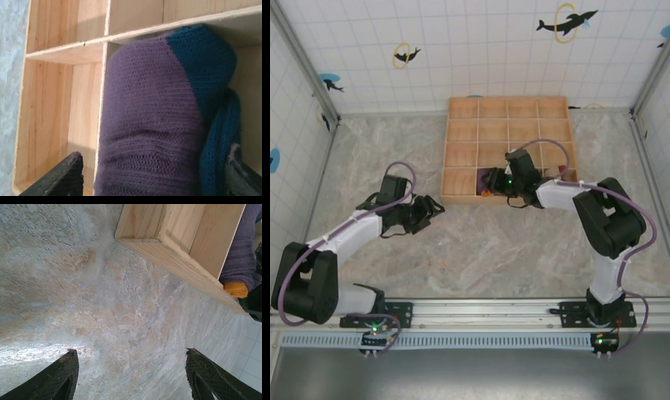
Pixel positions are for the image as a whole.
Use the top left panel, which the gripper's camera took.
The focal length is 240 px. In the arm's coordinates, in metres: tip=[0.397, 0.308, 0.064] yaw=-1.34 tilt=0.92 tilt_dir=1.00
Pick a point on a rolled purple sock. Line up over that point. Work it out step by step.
Rolled purple sock: at (152, 126)
Spot straight below the gripper: (150, 165)
Offset right in the picture ≈ 0.005 m
Offset up in the picture ≈ 0.015 m
Picture right, in the arm's axes = (cos(yaw), sin(yaw)) = (cos(-1.34), sin(-1.34)) = (0.229, -0.973)
Picture up, in the arm's axes = (-sin(yaw), cos(yaw)) = (0.973, 0.229)
Move = offset right · picture right + offset up · picture up = 0.005 · (0.229, -0.973) + 0.015 · (0.973, 0.229) = (0.016, -0.001) m
Goal = tip + move = (0.397, 0.308) + (0.016, -0.001) = (0.413, 0.307) m
Distance to move = √(0.016² + (-0.001)²) = 0.016 m
Lined up to begin with (within 0.02 m)? 0.016 < 0.02, so yes
